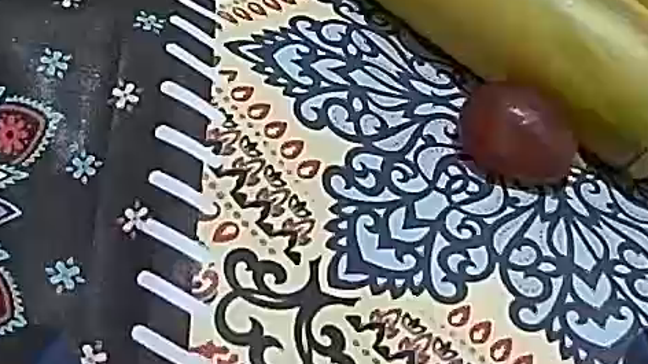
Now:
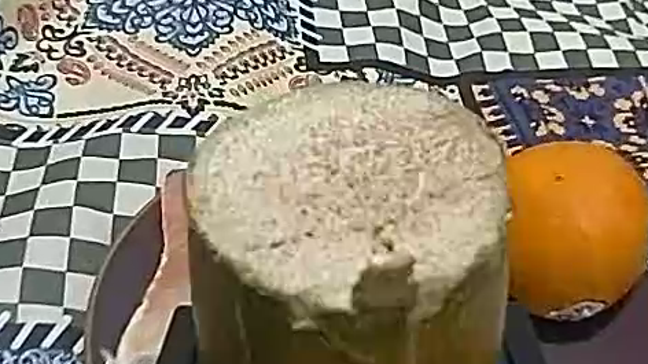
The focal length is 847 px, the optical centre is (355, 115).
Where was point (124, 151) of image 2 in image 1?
out of view
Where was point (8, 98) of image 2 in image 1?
out of view
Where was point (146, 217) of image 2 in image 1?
out of view
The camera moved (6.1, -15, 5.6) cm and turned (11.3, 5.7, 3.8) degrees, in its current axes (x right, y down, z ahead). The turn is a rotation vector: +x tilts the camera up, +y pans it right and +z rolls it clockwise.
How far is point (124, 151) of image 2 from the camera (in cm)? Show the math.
Match in image 1: out of view, so can't triangulate
Estimated depth ≈ 31.8 cm
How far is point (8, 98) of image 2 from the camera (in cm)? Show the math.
Match in image 1: out of view, so can't triangulate
Estimated depth ≈ 34.1 cm
